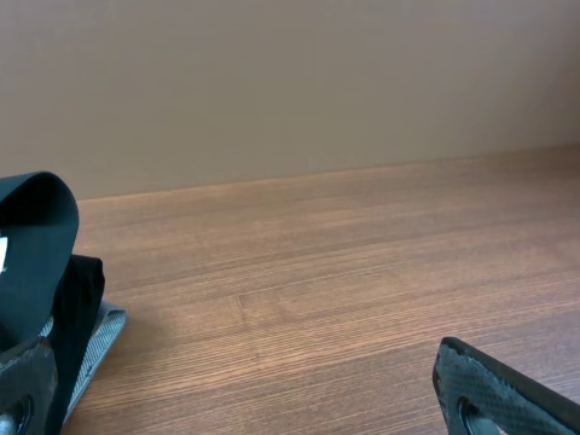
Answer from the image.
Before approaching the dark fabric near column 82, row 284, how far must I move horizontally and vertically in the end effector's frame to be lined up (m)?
Left: 0.129 metres / down: 0.108 metres.

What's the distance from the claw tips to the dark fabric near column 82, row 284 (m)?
0.247 metres.

